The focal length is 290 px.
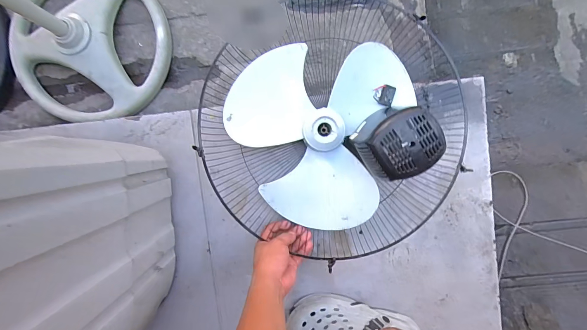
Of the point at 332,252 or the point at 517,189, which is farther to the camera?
the point at 517,189

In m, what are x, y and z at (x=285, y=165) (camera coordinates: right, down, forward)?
(-0.016, 0.001, 0.604)

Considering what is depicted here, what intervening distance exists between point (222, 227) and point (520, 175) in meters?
0.892

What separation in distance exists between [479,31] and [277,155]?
2.934ft

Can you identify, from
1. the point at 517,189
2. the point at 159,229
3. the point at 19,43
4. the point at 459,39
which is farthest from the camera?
the point at 459,39

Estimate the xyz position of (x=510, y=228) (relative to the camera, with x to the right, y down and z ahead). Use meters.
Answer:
(0.616, 0.181, 0.828)

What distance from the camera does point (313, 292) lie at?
609 millimetres

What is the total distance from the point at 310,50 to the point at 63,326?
28.89 inches

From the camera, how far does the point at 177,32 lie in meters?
0.783

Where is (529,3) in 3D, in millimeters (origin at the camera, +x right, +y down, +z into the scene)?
(817, -560, 1010)

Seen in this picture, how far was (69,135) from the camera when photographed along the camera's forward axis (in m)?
0.594

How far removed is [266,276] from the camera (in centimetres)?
45.2

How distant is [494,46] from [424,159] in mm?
833

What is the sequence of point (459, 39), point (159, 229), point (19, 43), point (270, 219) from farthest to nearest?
point (459, 39), point (19, 43), point (270, 219), point (159, 229)

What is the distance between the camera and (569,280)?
2.634 feet

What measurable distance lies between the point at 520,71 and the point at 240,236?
1037 millimetres

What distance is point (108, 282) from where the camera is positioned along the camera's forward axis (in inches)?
14.49

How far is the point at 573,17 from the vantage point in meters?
1.001

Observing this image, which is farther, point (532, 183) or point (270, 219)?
point (532, 183)

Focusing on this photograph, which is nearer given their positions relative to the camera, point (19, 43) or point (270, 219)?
point (270, 219)

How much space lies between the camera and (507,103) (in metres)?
0.945

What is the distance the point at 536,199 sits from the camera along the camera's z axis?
858 mm

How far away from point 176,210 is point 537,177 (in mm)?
1023
